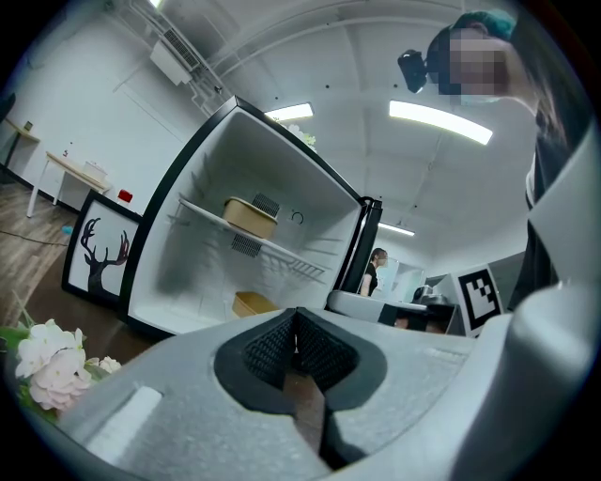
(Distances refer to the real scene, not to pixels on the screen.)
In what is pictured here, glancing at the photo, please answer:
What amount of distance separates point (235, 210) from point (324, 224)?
29.1 cm

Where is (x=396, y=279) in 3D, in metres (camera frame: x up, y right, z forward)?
(-1.467, 3.531, 4.315)

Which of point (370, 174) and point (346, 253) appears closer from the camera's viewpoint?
point (346, 253)

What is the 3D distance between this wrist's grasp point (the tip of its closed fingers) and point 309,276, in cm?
30.3

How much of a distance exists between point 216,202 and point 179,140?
121.45 inches

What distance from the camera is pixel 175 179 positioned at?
16.9 cm

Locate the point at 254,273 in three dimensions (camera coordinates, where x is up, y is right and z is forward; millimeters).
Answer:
(-118, -138, 449)

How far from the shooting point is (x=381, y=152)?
2509 mm

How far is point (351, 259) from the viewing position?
13.24 inches

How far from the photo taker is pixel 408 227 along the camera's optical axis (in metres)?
3.872

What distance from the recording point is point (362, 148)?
8.779 feet

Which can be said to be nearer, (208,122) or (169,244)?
(208,122)

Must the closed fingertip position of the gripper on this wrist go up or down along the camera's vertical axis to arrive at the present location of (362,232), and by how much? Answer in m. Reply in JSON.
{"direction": "up", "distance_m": 0.068}

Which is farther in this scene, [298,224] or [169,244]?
[298,224]

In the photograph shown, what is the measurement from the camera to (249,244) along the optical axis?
440 mm

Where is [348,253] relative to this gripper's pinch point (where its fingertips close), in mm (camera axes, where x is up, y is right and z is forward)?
(15, 125, 240)

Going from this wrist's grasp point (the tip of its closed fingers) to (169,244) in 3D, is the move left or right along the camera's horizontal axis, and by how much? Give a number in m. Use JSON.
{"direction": "left", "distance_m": 0.266}

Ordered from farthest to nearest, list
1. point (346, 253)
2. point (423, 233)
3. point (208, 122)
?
point (423, 233) > point (346, 253) > point (208, 122)

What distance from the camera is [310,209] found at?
18.94 inches

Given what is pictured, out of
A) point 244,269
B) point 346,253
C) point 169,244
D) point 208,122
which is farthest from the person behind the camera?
point 244,269

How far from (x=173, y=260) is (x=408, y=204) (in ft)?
15.483

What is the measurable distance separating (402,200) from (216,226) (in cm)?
447.2

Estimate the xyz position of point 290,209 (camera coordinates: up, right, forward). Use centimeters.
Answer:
(10.1, -2.3, 49.9)

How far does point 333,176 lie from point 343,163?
3654 mm

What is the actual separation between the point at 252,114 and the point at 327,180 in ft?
0.719

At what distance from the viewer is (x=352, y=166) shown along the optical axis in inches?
128.44

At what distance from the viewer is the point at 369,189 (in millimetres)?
3657
